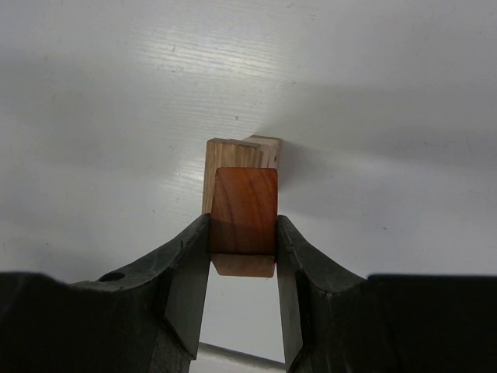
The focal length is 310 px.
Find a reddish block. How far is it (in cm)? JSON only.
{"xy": [245, 205], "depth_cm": 13.8}
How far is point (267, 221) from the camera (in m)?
0.14
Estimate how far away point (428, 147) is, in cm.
27.9
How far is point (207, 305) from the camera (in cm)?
36.4
